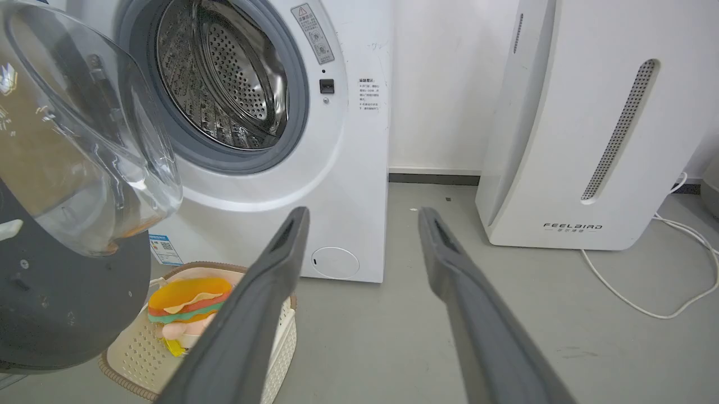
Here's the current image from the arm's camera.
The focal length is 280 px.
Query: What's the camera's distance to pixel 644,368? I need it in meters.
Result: 0.508 m
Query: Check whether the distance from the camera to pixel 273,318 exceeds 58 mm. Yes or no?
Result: yes
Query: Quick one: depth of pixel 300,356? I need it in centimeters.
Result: 56.7 cm
